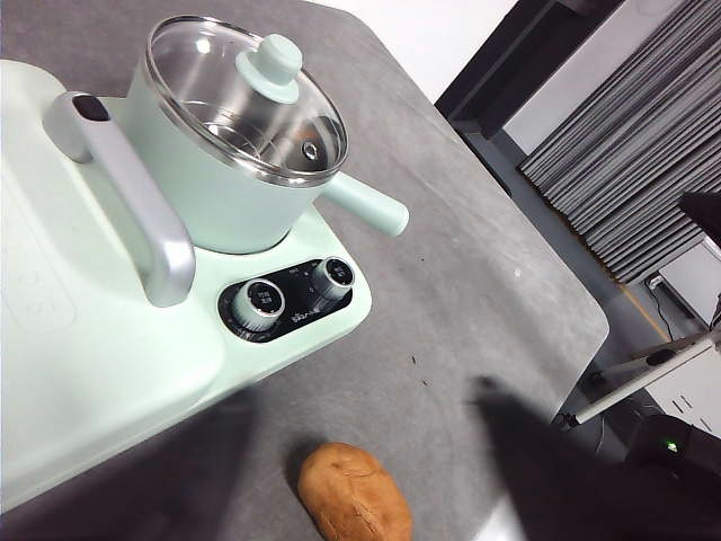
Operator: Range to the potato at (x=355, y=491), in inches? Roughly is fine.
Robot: 14
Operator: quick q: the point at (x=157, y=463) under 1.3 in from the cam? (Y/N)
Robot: N
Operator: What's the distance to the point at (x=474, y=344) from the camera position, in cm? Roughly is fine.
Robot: 62
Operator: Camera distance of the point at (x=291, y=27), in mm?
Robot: 834
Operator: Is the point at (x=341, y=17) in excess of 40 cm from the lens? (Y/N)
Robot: Y
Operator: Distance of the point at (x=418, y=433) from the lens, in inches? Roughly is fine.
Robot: 19
